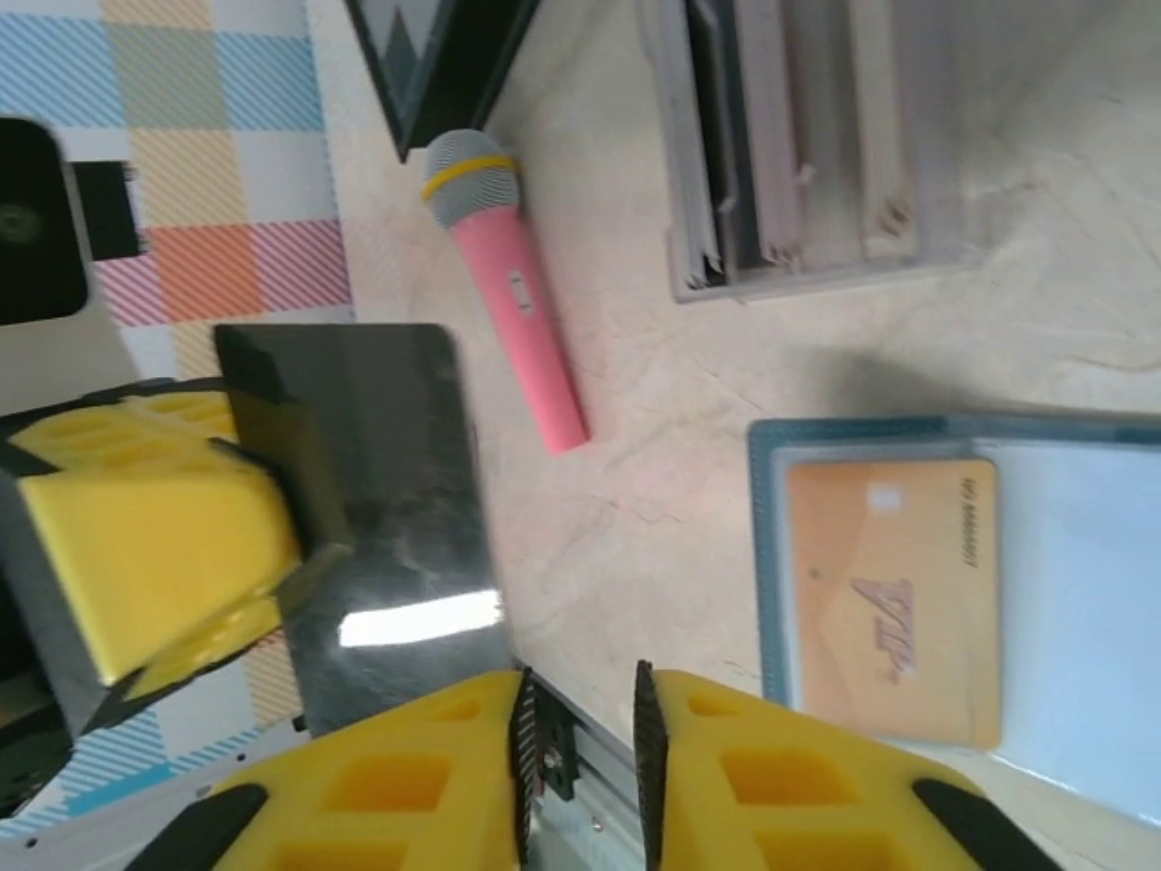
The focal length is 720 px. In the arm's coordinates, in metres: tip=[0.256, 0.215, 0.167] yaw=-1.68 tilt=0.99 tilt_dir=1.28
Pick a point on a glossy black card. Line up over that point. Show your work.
Glossy black card: at (372, 510)
Going straight down, the gripper lands at: (1102, 472)
Offset right in the image ≈ -0.036 m
Offset up in the image ≈ 0.018 m (measured in the arm's xy plane; from this camera angle, the point appears below the landing spot)
Image right, in the arm's axes = (cos(yaw), sin(yaw)) = (cos(-1.68), sin(-1.68)) = (-0.109, -0.994)
Image up, in the arm's axes = (-sin(yaw), cos(yaw)) = (0.994, -0.109)
Move = offset right · image right + offset up · image up = -0.036 · (-0.109, -0.994) + 0.018 · (0.994, -0.109) = (0.022, 0.034) m
Goal = tip + move = (0.256, 0.215) + (0.022, 0.034) = (0.278, 0.249) m
Distance to move = √(0.022² + 0.034²) = 0.040 m
Lined up to begin with (within 0.02 m)? 0.040 ≥ 0.02, so no
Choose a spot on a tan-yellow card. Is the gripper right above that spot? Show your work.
Tan-yellow card: at (889, 588)
Going straight down, the gripper lands at: (1102, 472)
Offset right in the image ≈ -0.038 m
Offset up in the image ≈ -0.043 m
Image right, in the arm's axes = (cos(yaw), sin(yaw)) = (cos(-1.68), sin(-1.68)) = (-0.109, -0.994)
Image up, in the arm's axes = (-sin(yaw), cos(yaw)) = (0.994, -0.109)
Move = offset right · image right + offset up · image up = -0.038 · (-0.109, -0.994) + (-0.043) · (0.994, -0.109) = (-0.039, 0.042) m
Goal = tip + move = (0.256, 0.215) + (-0.039, 0.042) = (0.217, 0.257) m
Distance to move = √((-0.039)² + 0.042²) = 0.057 m
Lined up (within 0.02 m)? 0.057 ≥ 0.02, so no
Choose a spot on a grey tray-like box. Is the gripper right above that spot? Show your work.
Grey tray-like box: at (817, 147)
Going straight down, the gripper lands at: (1102, 472)
Offset right in the image ≈ -0.050 m
Offset up in the image ≈ 0.075 m
Image right, in the arm's axes = (cos(yaw), sin(yaw)) = (cos(-1.68), sin(-1.68)) = (-0.109, -0.994)
Image up, in the arm's axes = (-sin(yaw), cos(yaw)) = (0.994, -0.109)
Move = offset right · image right + offset up · image up = -0.050 · (-0.109, -0.994) + 0.075 · (0.994, -0.109) = (0.080, 0.042) m
Goal = tip + move = (0.256, 0.215) + (0.080, 0.042) = (0.336, 0.257) m
Distance to move = √(0.080² + 0.042²) = 0.090 m
Lined up (within 0.02 m)? 0.090 ≥ 0.02, so no
